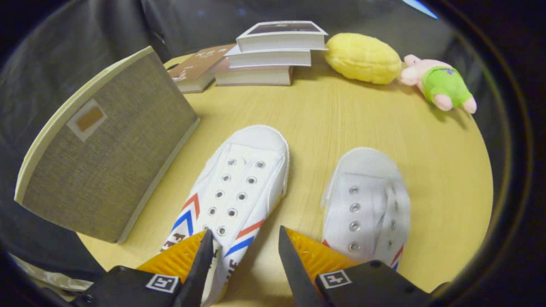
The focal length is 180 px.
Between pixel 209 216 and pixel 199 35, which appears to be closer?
pixel 209 216

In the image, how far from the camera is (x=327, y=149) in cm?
23.4

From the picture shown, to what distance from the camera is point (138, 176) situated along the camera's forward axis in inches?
7.93

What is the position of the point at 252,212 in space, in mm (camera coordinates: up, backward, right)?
(-58, -148, -16)

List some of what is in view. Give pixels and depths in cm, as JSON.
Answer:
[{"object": "yellow plush", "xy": [363, 58], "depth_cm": 26.5}, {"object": "round wooden table", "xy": [331, 118], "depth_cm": 26.8}, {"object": "storage box", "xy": [110, 145], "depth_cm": 15.0}, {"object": "brown booklet", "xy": [195, 64], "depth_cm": 40.1}]

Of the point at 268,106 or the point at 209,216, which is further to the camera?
the point at 268,106

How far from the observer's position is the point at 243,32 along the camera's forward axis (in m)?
0.613

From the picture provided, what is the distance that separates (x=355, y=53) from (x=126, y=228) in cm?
51.4

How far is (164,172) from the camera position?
0.787 ft

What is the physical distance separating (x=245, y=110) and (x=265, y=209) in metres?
0.210

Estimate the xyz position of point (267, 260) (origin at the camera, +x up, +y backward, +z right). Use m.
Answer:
(-0.124, -0.153, -0.001)

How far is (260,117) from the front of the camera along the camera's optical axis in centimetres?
28.6

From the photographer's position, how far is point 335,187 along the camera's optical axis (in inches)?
6.12

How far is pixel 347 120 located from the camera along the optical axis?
0.859 ft

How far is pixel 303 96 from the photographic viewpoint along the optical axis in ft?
1.012

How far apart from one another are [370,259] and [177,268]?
0.458ft

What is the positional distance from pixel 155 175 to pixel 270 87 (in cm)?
27.7
